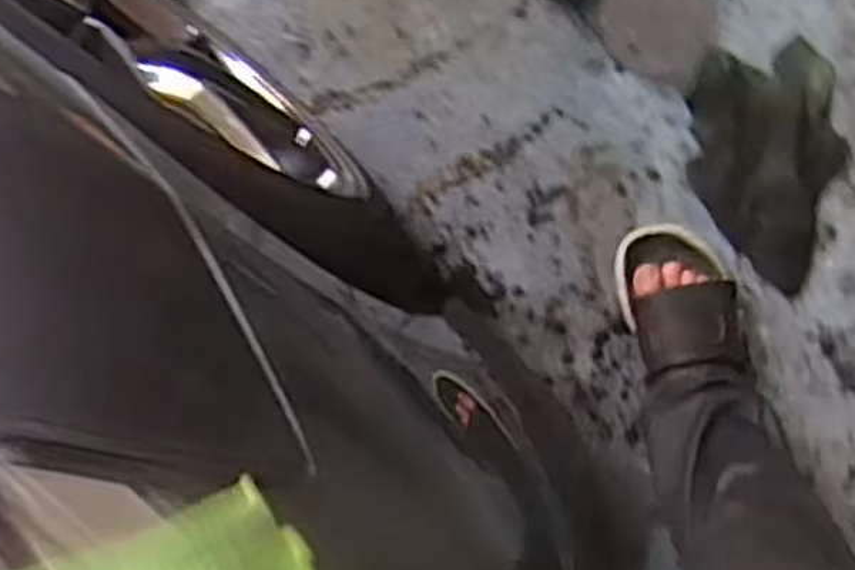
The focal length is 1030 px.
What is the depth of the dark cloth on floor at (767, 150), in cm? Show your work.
Edge pixels: (748, 62), (785, 296)
True size ~ 24.9 cm
Size in the image = sqrt((785 - 748)**2 + (296 - 62)**2) = 237 px
Distance from the camera = focal length * true size / size in the image = 1030 * 24.9 / 237 = 108.2 cm
